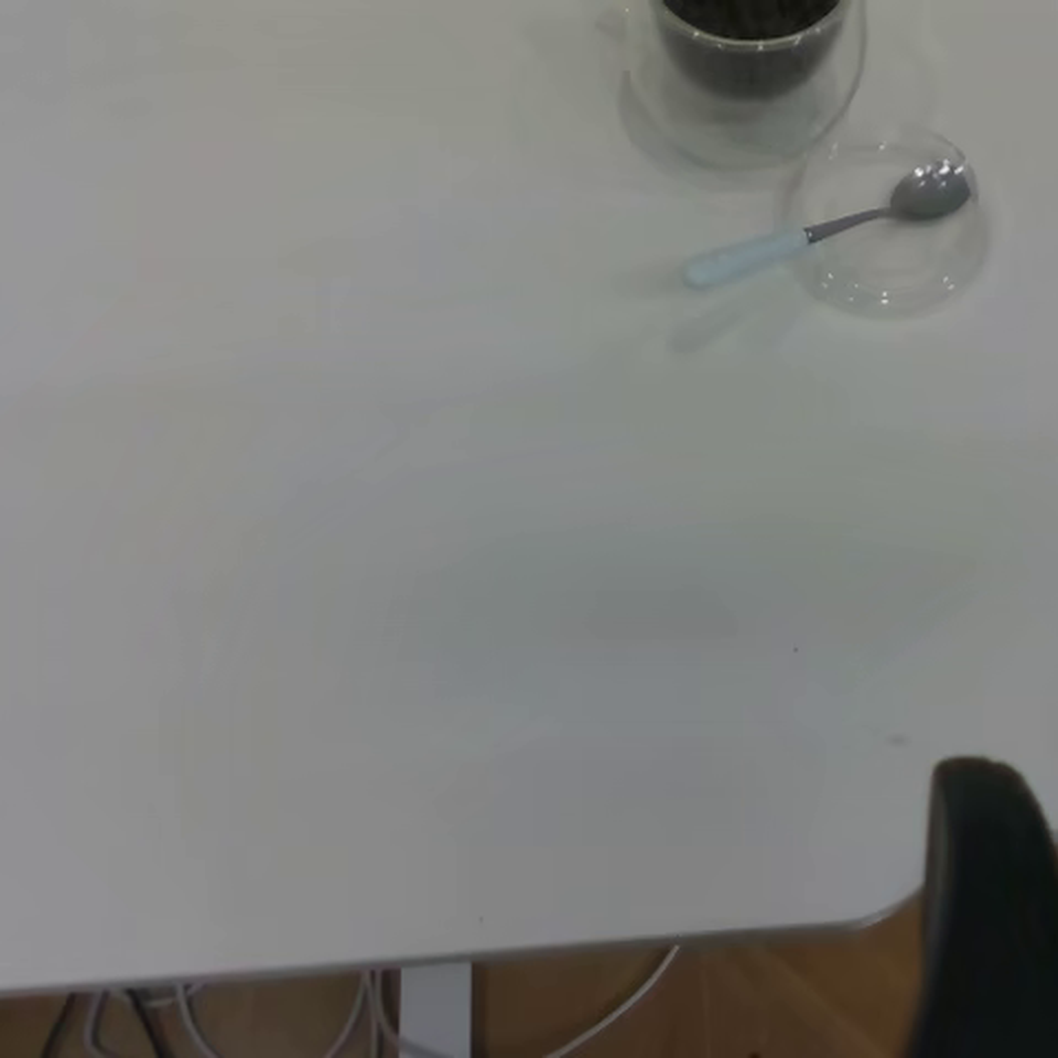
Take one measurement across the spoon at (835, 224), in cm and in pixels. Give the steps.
Actual span: about 12.7 cm
Edges: (684, 275), (968, 180)
Span in pixels = sqrt((968 - 684)^2 + (275 - 180)^2) = 299 px
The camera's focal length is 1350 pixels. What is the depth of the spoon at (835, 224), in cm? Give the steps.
Distance = focal length * actual span / span in pixels = 1350 * 12.7 / 299 = 57.3 cm
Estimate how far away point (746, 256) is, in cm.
56.1
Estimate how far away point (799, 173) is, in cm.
57.8
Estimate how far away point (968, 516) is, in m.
0.52
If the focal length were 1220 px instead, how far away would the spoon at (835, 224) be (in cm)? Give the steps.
Distance = focal length * actual span / span in pixels = 1220 * 12.7 / 299 = 51.8 cm
